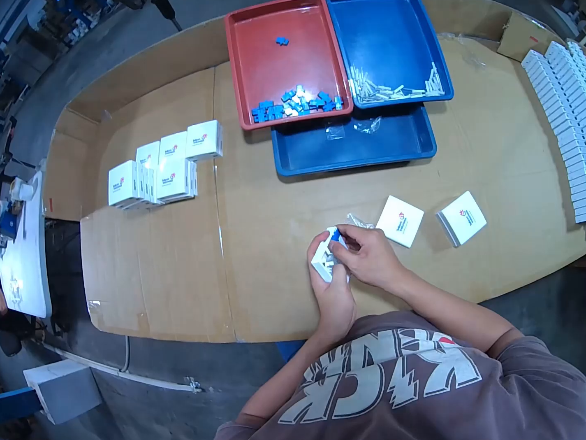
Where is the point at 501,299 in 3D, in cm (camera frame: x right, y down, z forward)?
(50.1, 19.2, 43.4)

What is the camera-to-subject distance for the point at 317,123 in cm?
54.8

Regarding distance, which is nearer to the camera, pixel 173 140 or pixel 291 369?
pixel 291 369

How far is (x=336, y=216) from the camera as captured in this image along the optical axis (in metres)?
0.526

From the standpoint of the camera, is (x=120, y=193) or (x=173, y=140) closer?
(x=120, y=193)

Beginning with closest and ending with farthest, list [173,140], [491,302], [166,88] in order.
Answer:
[491,302] → [173,140] → [166,88]

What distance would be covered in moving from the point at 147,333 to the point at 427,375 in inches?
26.30

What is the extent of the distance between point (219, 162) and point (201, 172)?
0.175ft

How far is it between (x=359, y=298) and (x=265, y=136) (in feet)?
1.380

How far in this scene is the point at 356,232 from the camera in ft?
1.306

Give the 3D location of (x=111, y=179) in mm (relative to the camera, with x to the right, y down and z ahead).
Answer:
(-423, -93, 474)

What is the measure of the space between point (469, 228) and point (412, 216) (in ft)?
0.431

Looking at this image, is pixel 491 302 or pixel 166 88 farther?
pixel 166 88

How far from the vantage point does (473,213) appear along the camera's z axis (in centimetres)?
43.8

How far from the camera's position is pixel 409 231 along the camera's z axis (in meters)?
0.489

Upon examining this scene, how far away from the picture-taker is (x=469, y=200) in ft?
1.449

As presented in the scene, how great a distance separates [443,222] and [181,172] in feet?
1.939

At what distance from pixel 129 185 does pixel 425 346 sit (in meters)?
0.618

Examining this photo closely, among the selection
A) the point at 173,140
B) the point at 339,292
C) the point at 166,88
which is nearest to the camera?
the point at 339,292

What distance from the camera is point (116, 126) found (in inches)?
25.99

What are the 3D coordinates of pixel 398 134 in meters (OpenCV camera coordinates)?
(0.240, -0.195, 0.518)

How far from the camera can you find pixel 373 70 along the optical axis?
47.6 centimetres

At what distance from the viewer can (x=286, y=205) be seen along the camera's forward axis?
555 millimetres
